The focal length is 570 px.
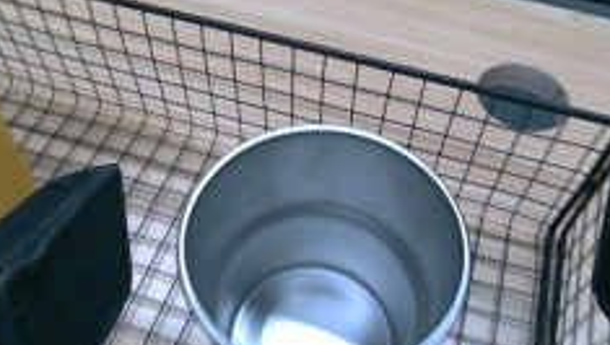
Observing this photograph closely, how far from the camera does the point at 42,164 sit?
0.887 feet

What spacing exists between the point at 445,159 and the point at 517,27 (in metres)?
0.117

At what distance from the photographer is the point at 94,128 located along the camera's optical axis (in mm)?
285

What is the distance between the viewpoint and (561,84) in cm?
30.9

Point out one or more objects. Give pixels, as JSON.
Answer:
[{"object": "steel cup", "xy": [281, 203]}]

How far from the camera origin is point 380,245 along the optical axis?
20.7 cm

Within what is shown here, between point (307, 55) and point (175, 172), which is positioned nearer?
point (175, 172)

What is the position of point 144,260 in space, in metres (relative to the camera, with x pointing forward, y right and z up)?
(0.241, -0.068, -0.038)

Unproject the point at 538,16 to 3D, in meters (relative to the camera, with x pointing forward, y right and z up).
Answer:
(0.343, 0.143, 0.095)

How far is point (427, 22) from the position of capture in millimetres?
338

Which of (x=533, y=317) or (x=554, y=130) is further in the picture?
(x=554, y=130)

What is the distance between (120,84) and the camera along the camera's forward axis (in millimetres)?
303

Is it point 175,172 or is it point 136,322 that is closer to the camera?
point 136,322

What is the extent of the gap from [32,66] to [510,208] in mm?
261

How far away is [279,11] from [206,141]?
10.6cm

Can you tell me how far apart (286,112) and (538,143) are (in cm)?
12.9

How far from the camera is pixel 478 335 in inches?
8.79

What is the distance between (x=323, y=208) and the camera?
0.205 meters
